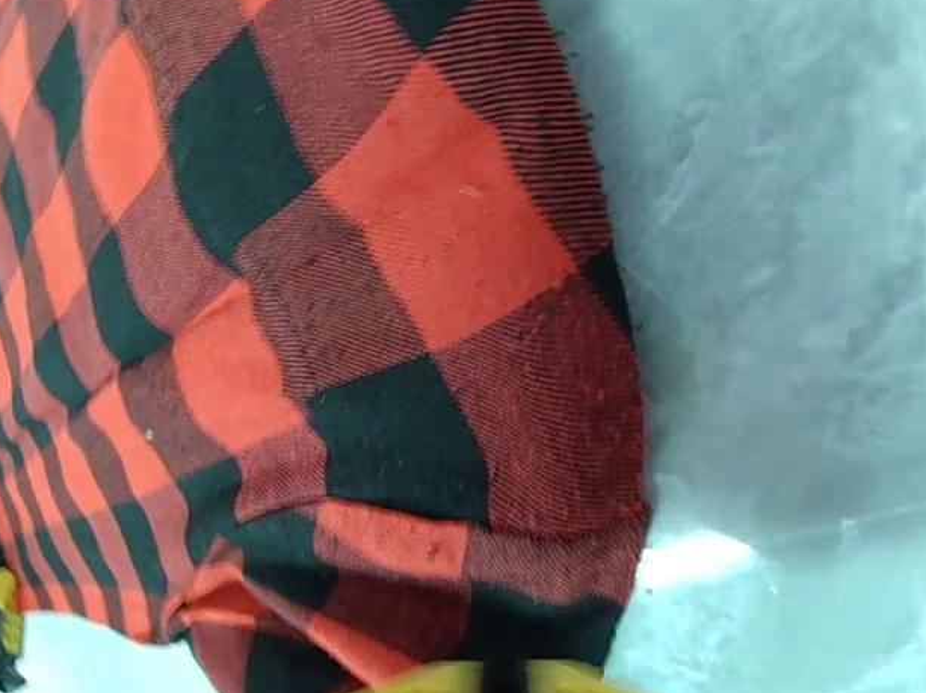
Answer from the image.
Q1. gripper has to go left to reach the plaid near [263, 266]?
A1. yes

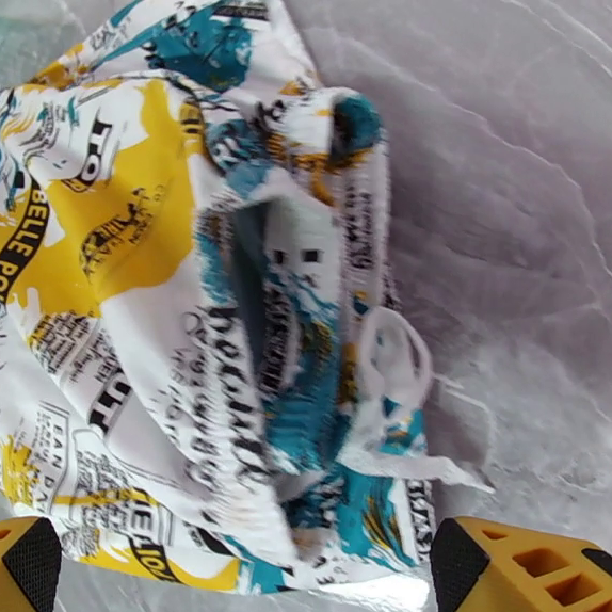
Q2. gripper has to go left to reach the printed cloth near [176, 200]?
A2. yes

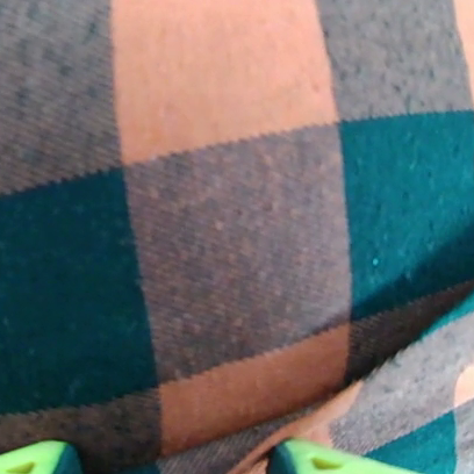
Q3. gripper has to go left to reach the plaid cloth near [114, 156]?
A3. yes

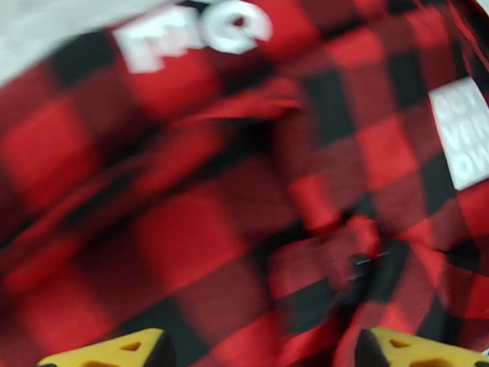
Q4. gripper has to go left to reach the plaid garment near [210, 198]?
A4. yes

